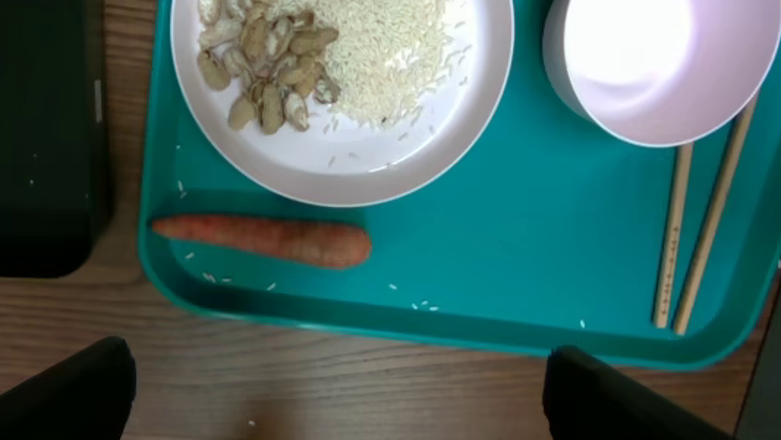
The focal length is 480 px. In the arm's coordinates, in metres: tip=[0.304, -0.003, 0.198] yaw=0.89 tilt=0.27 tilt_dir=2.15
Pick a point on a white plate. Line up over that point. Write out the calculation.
White plate: pixel (384, 166)
Going straight down, the gripper lands at: (312, 190)
Error right in the image ≈ 0.044 m
Error up in the image ≈ 0.012 m
Image right, in the arm's axes = (cos(yaw), sin(yaw)) = (cos(0.89), sin(0.89)) = (0.629, 0.777)
Image up, in the arm's axes = (-sin(yaw), cos(yaw)) = (-0.777, 0.629)
Move = error right × image right + error up × image up = 0.044 × (0.629, 0.777) + 0.012 × (-0.777, 0.629) = (0.018, 0.042) m
Goal = tip + move = (0.304, -0.003) + (0.018, 0.042) = (0.322, 0.039) m
Distance to move = √(0.018² + 0.042²) = 0.046 m
Lined up to begin with (within 0.02 m)? 0.046 ≥ 0.02, so no
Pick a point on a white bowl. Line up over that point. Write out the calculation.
White bowl: pixel (664, 27)
Going straight down, the gripper lands at: (312, 190)
Error right in the image ≈ 0.211 m
Error up in the image ≈ 0.097 m
Image right, in the arm's axes = (cos(yaw), sin(yaw)) = (cos(0.89), sin(0.89)) = (0.629, 0.777)
Image up, in the arm's axes = (-sin(yaw), cos(yaw)) = (-0.777, 0.629)
Move = error right × image right + error up × image up = 0.211 × (0.629, 0.777) + 0.097 × (-0.777, 0.629) = (0.057, 0.225) m
Goal = tip + move = (0.304, -0.003) + (0.057, 0.225) = (0.361, 0.222) m
Distance to move = √(0.057² + 0.225²) = 0.232 m
Lined up to begin with (within 0.02 m)? 0.232 ≥ 0.02, so no
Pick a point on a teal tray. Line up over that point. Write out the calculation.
Teal tray: pixel (526, 257)
Going straight down, the gripper lands at: (312, 190)
Error right in the image ≈ 0.141 m
Error up in the image ≈ -0.049 m
Image right, in the arm's axes = (cos(yaw), sin(yaw)) = (cos(0.89), sin(0.89)) = (0.629, 0.777)
Image up, in the arm's axes = (-sin(yaw), cos(yaw)) = (-0.777, 0.629)
Move = error right × image right + error up × image up = 0.141 × (0.629, 0.777) + (-0.049) × (-0.777, 0.629) = (0.127, 0.079) m
Goal = tip + move = (0.304, -0.003) + (0.127, 0.079) = (0.431, 0.076) m
Distance to move = √(0.127² + 0.079²) = 0.150 m
Lined up to begin with (within 0.02 m)? 0.150 ≥ 0.02, so no
